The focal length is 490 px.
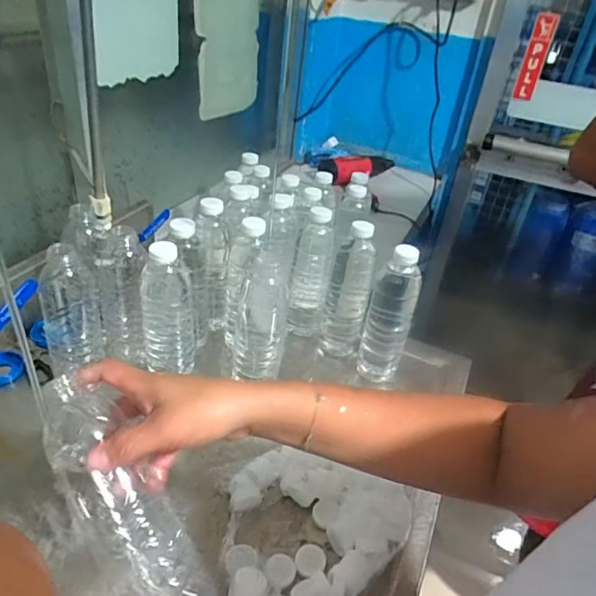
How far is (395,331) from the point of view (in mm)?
683

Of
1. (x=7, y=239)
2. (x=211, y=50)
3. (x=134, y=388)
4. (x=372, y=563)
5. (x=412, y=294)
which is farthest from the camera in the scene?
(x=211, y=50)

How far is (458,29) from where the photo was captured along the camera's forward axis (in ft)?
4.38

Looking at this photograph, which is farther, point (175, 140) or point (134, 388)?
point (175, 140)

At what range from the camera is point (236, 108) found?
3.634 feet

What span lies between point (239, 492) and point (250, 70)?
0.92 metres

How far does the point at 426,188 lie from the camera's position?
4.689 ft

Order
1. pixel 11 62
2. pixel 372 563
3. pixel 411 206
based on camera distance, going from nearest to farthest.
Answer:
pixel 372 563, pixel 11 62, pixel 411 206

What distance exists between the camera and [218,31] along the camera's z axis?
0.95 meters

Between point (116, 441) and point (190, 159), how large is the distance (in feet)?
2.70

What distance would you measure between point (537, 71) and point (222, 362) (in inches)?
45.16

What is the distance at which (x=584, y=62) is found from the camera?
1.82m

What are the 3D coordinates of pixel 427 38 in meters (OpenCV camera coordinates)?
(0.362, -0.722, 1.356)

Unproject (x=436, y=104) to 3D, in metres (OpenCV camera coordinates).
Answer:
(0.399, -0.557, 1.403)

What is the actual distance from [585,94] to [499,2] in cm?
34.3

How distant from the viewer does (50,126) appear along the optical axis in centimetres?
73.4

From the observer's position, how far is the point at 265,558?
478 mm

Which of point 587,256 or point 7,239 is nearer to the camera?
point 7,239

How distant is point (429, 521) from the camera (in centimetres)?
53.8

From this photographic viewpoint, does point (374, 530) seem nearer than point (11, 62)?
Yes

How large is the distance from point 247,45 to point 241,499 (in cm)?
91.9

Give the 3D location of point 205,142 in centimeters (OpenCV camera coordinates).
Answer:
(-20.3, -34.2, 107.0)

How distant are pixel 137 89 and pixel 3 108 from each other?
0.22 m
